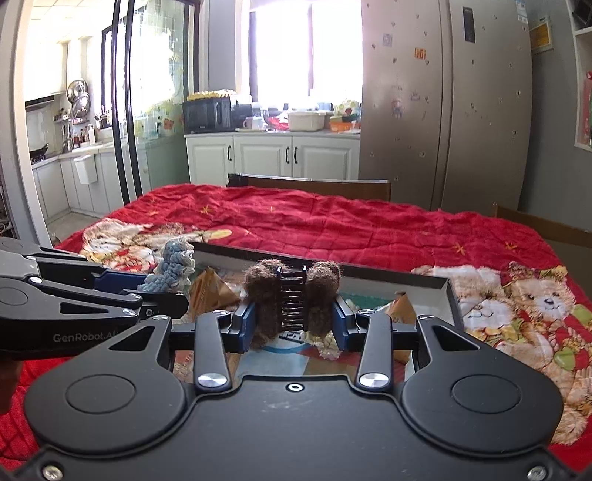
The estimated depth of point (134, 109) from the camera is 155.2 cm.
Taking depth into account, point (134, 109) and point (372, 329) are 205.8 cm apart.
The camera's distance to the blue scrunchie near (174, 266) comes out to 18.1 cm.
Depth-wise, of the box near (450, 292) and point (293, 44), the nearer is the box near (450, 292).
